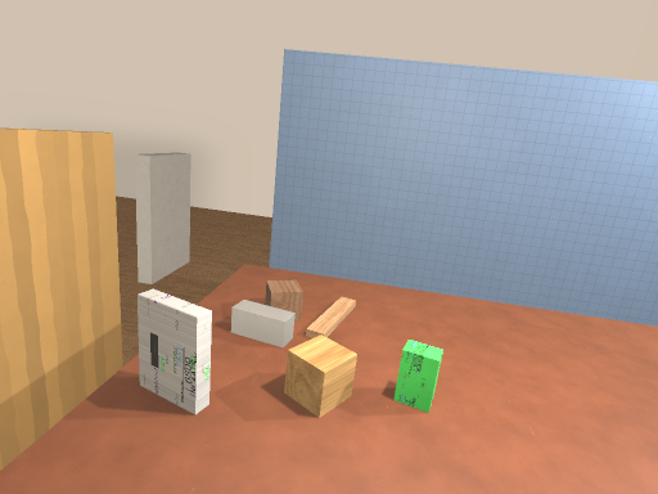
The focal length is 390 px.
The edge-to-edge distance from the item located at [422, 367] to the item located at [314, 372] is 0.06 m.
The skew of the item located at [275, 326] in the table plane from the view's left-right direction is 20 degrees.
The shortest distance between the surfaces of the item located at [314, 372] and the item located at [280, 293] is 0.16 m.
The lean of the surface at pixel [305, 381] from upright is 0 degrees.
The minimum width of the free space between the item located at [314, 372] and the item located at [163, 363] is 0.09 m.
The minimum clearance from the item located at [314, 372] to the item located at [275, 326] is 0.08 m.
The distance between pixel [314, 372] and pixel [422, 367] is 0.14 m.
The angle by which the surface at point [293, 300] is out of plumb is 0 degrees.
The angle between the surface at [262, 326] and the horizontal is 90 degrees.
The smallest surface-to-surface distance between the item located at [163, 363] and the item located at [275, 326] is 0.15 m.
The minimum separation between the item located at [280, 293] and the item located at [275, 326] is 0.03 m.
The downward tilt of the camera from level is 16 degrees.
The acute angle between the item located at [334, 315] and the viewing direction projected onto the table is 21 degrees.
